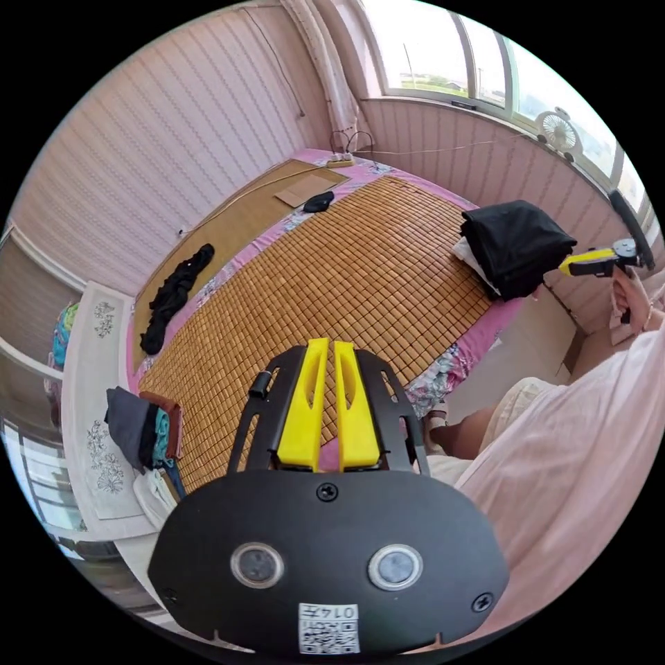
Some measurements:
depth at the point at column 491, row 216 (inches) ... 13.0
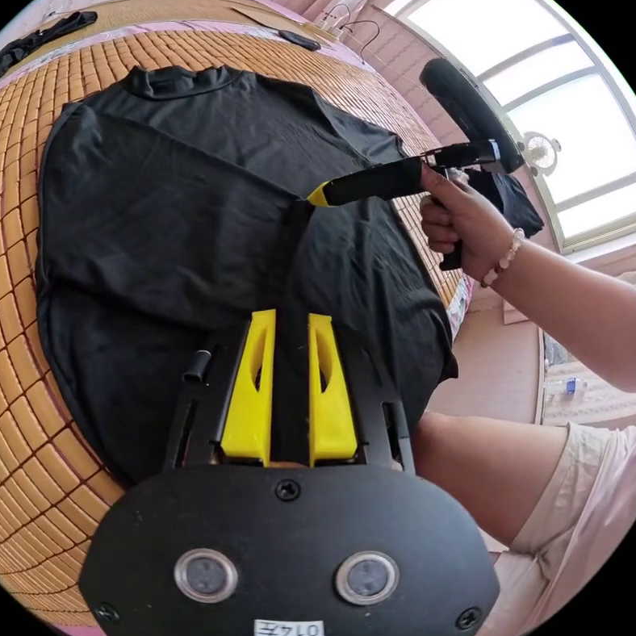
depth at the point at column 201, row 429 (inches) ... 2.4
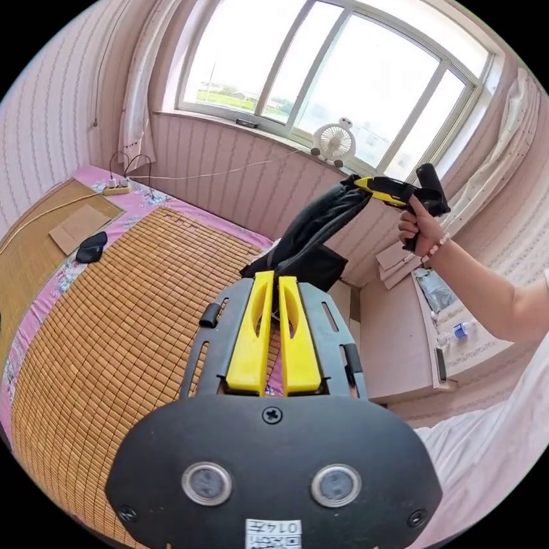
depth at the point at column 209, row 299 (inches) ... 24.2
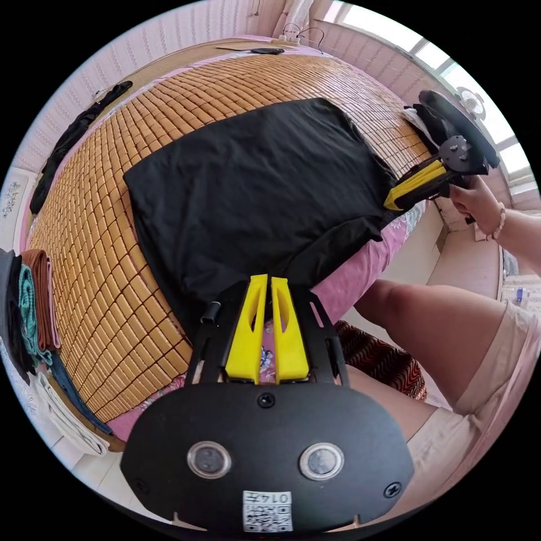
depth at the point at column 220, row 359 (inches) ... 2.5
